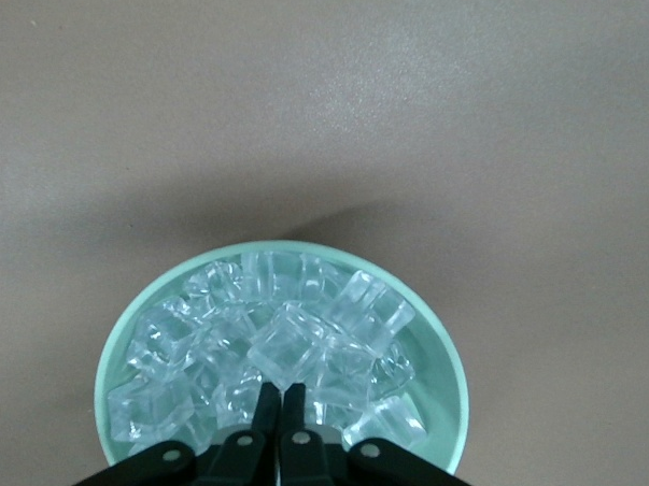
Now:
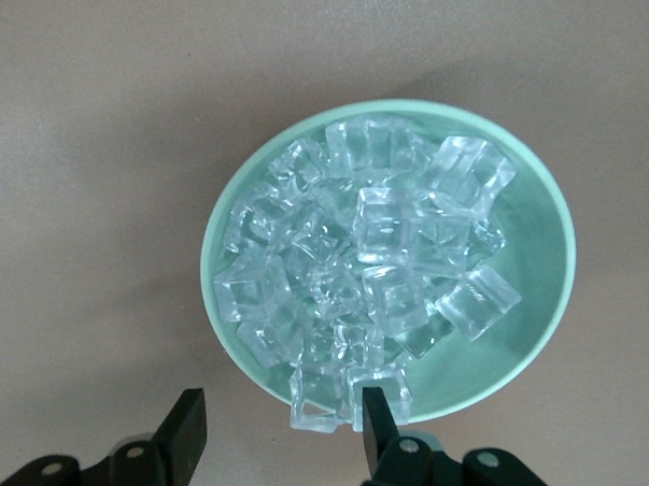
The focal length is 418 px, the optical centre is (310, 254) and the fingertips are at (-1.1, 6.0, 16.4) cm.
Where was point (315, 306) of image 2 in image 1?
[217, 424]
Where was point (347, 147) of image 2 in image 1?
[259, 275]
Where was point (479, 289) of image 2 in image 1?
[385, 423]
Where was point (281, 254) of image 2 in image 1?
[186, 370]
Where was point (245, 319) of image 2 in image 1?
[140, 441]
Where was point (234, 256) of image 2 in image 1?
[136, 371]
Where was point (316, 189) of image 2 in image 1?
[228, 309]
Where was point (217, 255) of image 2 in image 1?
[118, 368]
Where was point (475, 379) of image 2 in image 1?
out of view
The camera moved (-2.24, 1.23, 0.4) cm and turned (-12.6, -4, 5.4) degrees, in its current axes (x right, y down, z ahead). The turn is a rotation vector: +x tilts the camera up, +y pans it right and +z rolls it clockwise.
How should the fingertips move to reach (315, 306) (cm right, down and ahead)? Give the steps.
Same point in image 1: (217, 424)
Lens distortion: small
Without the rotation = (217, 424) rotated by (12.6, 4, -5.4) degrees = (263, 329)
Shift in x = 263 - 315 = -52 px
Pixels from centre = 263 - 310 = -47 px
Depth = (focal length * move right - pixels from centre * move ahead) / shift = (418 * (-2.24) - (-47) * 0.4) / (-52) = (-936.32 - (-18.8)) / (-52) = -917.52 / (-52) = 17.6 cm
Right of the camera = (x - centre x) * depth / focal length = (315 - 310) * 17.6 / 418 = 0.2 cm
Down from the camera = (y - centre y) * depth / focal length = (306 - 254) * 17.6 / 418 = 2.2 cm
Offset = (right, down, depth) - fingertips = (0.2, 2.2, 17.6) - (-1.1, 6.0, 16.4) = (1.3, -3.8, 1.2) cm
Is that point where the fingertips would close? no
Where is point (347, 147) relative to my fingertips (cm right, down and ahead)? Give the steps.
Same point in image 1: (259, 275)
Lens distortion: small
Without the rotation = (259, 275) rotated by (12.6, 4, -5.4) degrees = (286, 186)
Shift in x = 286 - 347 = -61 px
Pixels from centre = 286 - 310 = -24 px
Depth = (focal length * move right - pixels from centre * move ahead) / shift = (418 * (-2.24) - (-24) * 0.4) / (-61) = (-936.32 - (-9.6)) / (-61) = -926.72 / (-61) = 15.2 cm
Right of the camera = (x - centre x) * depth / focal length = (347 - 310) * 15.2 / 418 = 1.3 cm
Down from the camera = (y - centre y) * depth / focal length = (147 - 254) * 15.2 / 418 = -3.9 cm
Offset = (right, down, depth) - fingertips = (1.3, -3.9, 15.2) - (-1.1, 6.0, 16.4) = (2.4, -9.9, -1.2) cm
Is that point where the fingertips would close? no
